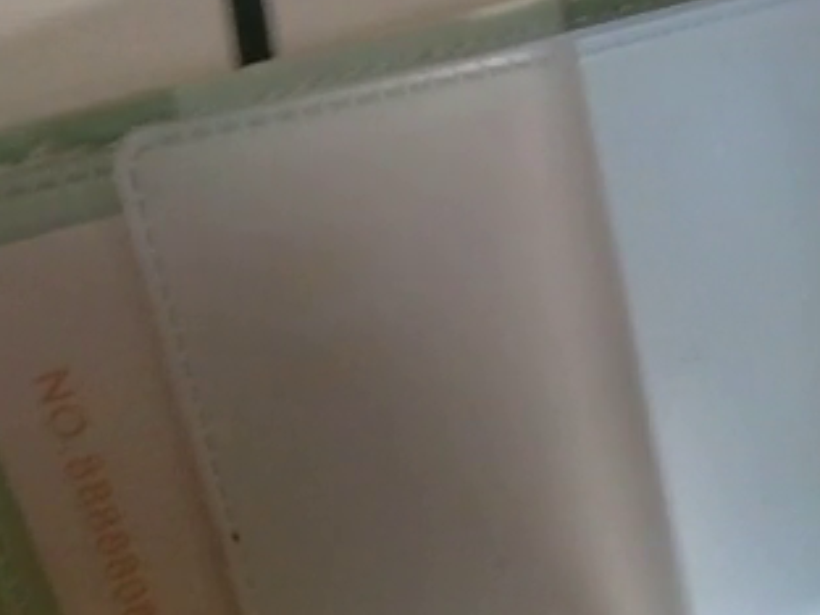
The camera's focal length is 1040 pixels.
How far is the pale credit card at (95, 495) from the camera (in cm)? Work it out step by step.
Physical span ≈ 1.4 cm
Opposite edges: (21, 517), (190, 467)
Span in the image = √((190 - 21)² + (517 - 467)²) = 176 px
Distance from the camera = focal length × physical span / span in the image = 1040 × 1.4 / 176 = 8.3 cm
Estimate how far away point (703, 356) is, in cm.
11.7
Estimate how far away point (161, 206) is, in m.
0.083
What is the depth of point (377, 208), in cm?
9.0
